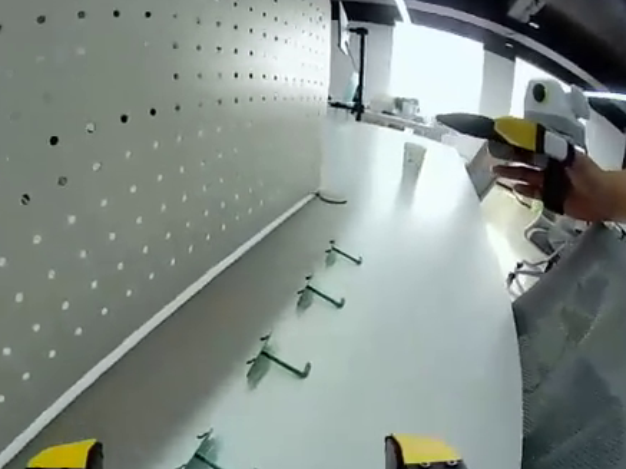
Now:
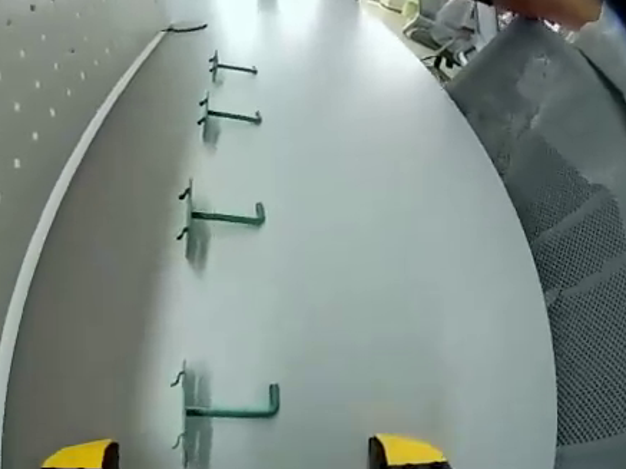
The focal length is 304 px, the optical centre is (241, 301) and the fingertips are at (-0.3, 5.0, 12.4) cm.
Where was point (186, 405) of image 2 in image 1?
[197, 452]
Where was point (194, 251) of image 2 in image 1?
[253, 375]
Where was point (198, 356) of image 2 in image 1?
[221, 433]
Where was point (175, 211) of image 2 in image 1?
[254, 345]
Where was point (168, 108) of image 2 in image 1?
[281, 271]
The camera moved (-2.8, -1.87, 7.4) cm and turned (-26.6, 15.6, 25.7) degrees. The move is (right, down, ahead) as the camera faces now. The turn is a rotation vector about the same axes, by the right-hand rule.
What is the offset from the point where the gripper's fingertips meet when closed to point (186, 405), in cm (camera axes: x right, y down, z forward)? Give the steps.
Same point in image 1: (197, 452)
Lens distortion: too large to triangulate
Estimated depth ≈ 12.7 cm
Right of the camera ≈ -2.4 cm
Down from the camera ≈ 4.6 cm
From the fingertips = (right, down, depth) - fingertips = (-2.4, 4.6, 12.7) - (-0.3, 5.0, 12.4) = (-2.1, -0.4, 0.3) cm
Between the fingers? maybe
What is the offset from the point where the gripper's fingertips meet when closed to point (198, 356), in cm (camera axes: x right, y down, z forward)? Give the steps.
Same point in image 1: (221, 433)
Lens distortion: too large to triangulate
Estimated depth ≈ 13.6 cm
Right of the camera = (x - centre x) · depth / focal length = (198 - 241) · 13.6 / 304 = -1.9 cm
Down from the camera = (y - centre y) · depth / focal length = (356 - 301) · 13.6 / 304 = 2.5 cm
From the fingertips = (right, down, depth) - fingertips = (-1.9, 2.5, 13.6) - (-0.3, 5.0, 12.4) = (-1.6, -2.5, 1.2) cm
Between the fingers? no
